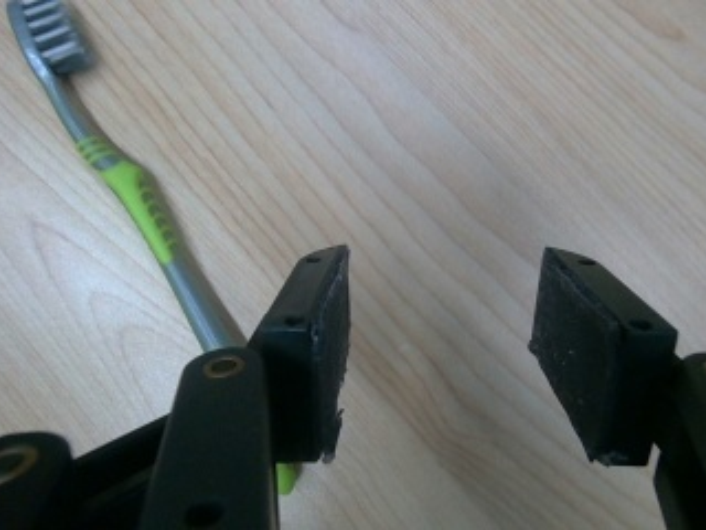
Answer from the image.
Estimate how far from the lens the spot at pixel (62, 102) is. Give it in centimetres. Approx. 16.5 cm.
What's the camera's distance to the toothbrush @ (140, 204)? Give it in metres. Approx. 0.157 m.
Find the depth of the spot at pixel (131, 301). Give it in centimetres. Approx. 16.2 cm.
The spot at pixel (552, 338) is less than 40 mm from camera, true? No.
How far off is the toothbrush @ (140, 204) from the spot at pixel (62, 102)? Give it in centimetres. Approx. 4.5 cm.
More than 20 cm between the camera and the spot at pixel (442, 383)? No.
